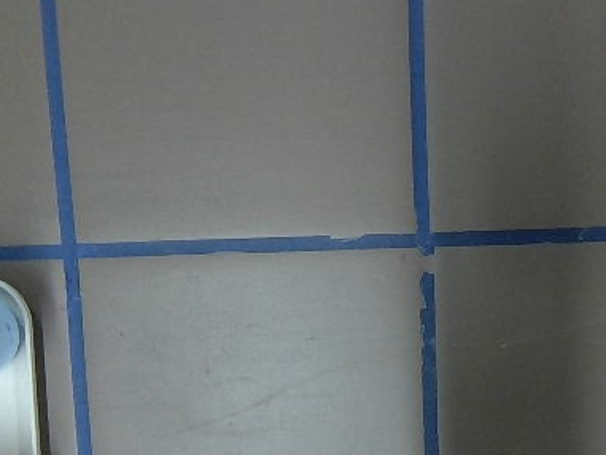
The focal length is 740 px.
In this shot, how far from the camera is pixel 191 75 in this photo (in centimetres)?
50.5

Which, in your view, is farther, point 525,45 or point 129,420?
point 129,420

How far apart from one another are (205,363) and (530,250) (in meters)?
0.233

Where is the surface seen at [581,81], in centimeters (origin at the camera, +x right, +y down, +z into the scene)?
(18.1, -9.5, 47.4)

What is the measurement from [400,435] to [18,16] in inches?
14.82

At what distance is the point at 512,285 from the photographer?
18.98 inches

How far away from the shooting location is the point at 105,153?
0.514m

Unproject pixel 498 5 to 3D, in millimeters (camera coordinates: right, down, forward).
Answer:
(127, -143, 479)

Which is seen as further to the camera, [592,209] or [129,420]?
[129,420]

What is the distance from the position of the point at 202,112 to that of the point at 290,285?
12.8cm

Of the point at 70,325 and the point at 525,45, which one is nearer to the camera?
the point at 525,45

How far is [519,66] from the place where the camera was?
0.478 metres

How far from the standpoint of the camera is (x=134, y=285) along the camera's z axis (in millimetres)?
514

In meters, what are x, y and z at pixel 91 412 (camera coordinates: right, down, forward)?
(-0.146, 0.129, 0.521)

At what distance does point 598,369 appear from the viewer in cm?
47.6

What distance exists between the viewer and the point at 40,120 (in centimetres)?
51.8

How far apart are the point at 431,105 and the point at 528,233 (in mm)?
106

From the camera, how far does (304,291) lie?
1.640 ft

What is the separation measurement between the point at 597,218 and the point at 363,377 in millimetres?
190

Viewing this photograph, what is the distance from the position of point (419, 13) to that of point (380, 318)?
0.202 metres

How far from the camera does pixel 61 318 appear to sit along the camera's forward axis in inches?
20.51
